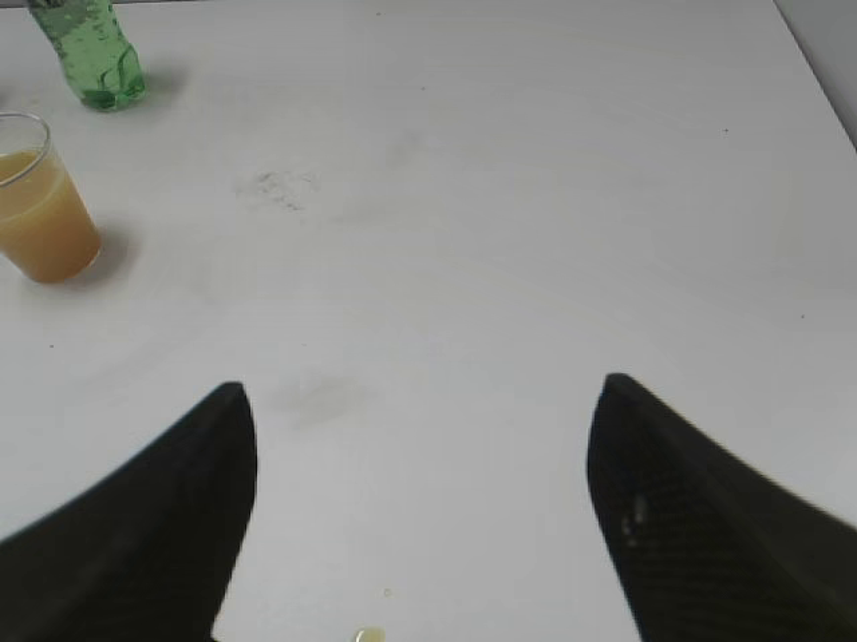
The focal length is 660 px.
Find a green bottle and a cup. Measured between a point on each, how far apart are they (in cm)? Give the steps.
Green bottle: at (91, 55), depth ≈ 52.3 cm
Cup: at (40, 201), depth ≈ 39.7 cm
Difference in the image plane ≈ 13.7 cm
Depth difference = 52.3 − 39.7 = 12.6 cm
Total distance = √(difference in the image plane² + depth difference²) = √(13.7² + 12.6²) = 18.6 cm
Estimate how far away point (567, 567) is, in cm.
31.5
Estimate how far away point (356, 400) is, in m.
0.37
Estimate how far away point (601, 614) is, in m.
0.30
